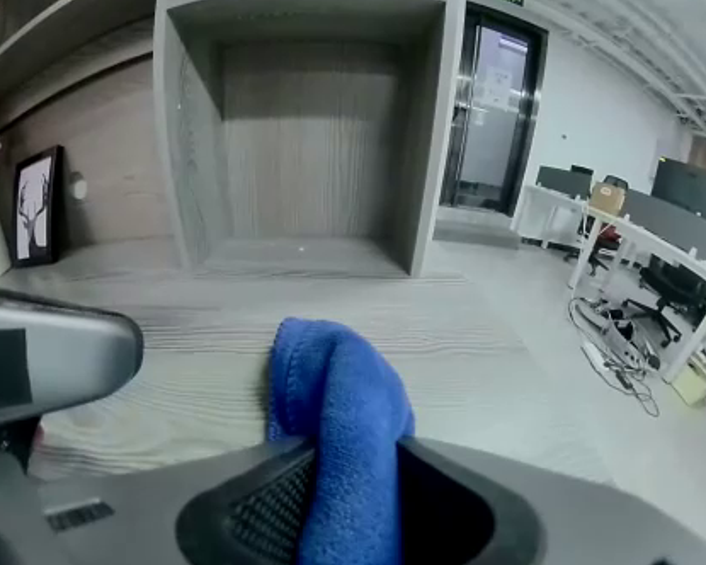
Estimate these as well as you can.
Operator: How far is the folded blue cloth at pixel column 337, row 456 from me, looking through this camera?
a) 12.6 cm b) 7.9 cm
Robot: b) 7.9 cm
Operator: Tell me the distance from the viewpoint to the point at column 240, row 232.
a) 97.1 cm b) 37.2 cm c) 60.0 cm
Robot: b) 37.2 cm
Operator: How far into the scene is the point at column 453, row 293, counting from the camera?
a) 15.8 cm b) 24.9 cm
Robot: b) 24.9 cm
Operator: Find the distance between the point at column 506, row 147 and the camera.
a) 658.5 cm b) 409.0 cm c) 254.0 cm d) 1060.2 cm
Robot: c) 254.0 cm
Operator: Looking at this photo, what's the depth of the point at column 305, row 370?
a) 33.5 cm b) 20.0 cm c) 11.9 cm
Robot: c) 11.9 cm
